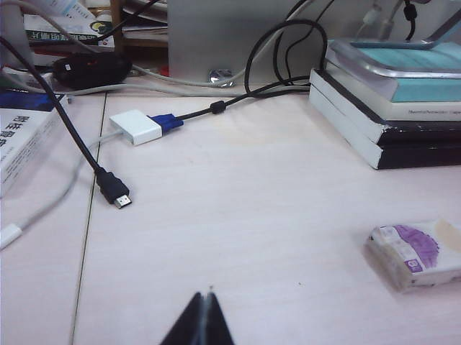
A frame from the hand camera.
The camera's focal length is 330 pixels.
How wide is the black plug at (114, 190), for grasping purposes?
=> Roughly 0.8 in.
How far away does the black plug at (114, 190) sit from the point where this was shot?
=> Estimated at 12.0 in.
